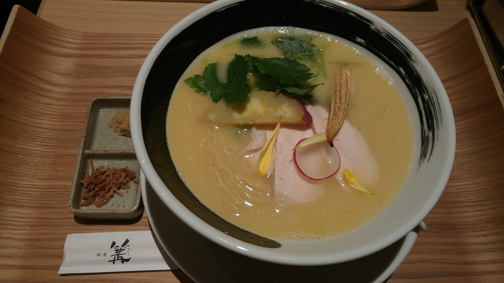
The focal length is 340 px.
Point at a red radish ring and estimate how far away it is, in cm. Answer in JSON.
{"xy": [317, 160], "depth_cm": 20.2}
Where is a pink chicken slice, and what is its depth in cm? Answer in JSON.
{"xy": [348, 148], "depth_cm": 20.3}
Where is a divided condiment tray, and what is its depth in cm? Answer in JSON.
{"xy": [105, 156], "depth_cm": 25.6}
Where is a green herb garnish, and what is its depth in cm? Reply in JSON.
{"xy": [267, 81], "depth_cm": 21.4}
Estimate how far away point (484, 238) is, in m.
0.230
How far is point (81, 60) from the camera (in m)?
0.290
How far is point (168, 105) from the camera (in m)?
0.208
